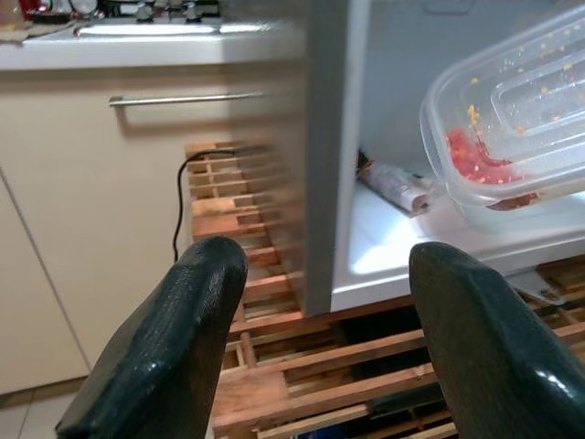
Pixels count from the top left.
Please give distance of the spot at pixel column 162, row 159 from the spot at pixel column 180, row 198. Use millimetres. 75 mm
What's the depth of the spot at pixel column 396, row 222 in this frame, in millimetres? 356 mm
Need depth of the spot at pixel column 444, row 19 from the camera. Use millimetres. 398 mm
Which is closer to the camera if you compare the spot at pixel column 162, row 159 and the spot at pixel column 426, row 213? the spot at pixel column 426, row 213
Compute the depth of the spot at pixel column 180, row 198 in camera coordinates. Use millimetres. 673 mm
